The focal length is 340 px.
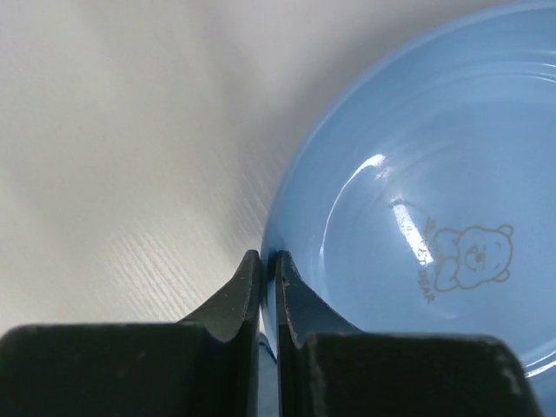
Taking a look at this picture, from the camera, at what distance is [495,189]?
14.6cm

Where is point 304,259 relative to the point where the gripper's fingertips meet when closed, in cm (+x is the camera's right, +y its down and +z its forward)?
(1.6, 0.2, 0.6)

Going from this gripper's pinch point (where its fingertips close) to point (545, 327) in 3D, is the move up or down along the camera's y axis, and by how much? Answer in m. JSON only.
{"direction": "down", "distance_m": 0.037}

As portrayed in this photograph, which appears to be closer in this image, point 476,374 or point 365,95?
point 476,374

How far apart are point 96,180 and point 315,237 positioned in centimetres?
10.4

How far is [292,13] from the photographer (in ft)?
0.430

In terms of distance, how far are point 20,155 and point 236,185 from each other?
99mm

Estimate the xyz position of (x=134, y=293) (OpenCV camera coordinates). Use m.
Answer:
(-0.074, 0.042, 0.175)

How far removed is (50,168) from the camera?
0.155 metres

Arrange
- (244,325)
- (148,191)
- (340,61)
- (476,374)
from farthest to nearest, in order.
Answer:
(148,191), (340,61), (244,325), (476,374)

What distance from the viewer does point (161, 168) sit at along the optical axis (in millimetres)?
152

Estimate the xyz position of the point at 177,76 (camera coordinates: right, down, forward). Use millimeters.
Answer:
(-41, -56, 140)

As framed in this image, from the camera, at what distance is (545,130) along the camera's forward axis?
0.139 meters

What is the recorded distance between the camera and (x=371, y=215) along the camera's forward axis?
15.1cm

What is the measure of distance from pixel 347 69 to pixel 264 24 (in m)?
0.037

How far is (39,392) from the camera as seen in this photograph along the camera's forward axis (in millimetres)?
30

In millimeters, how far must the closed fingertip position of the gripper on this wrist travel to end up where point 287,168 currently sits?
40

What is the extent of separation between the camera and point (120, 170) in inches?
6.05

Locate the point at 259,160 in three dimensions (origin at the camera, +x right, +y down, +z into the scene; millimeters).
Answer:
(-8, -23, 150)

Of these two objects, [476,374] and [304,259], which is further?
[304,259]

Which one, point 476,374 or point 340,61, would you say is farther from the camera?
point 340,61

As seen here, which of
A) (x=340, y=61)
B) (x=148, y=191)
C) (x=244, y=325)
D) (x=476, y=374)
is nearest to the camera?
(x=476, y=374)

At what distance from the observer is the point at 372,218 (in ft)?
0.497

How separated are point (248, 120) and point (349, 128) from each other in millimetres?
43

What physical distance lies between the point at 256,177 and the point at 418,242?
3.10 inches

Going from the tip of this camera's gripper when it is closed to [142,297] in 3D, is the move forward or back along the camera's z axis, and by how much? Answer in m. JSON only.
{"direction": "forward", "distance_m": 0.027}
